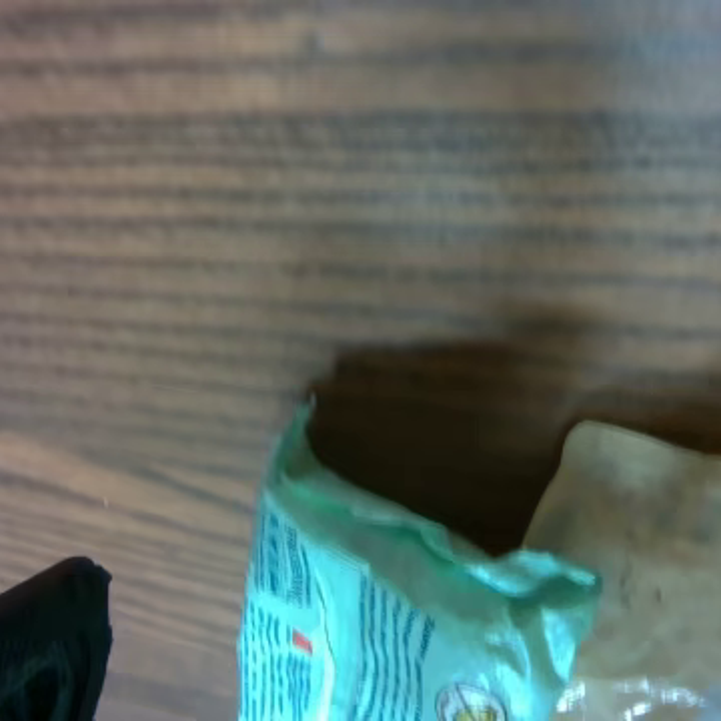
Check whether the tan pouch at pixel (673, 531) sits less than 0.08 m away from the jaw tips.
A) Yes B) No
A)
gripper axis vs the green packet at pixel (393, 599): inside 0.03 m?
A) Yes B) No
A)
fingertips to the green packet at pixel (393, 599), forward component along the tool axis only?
13 mm
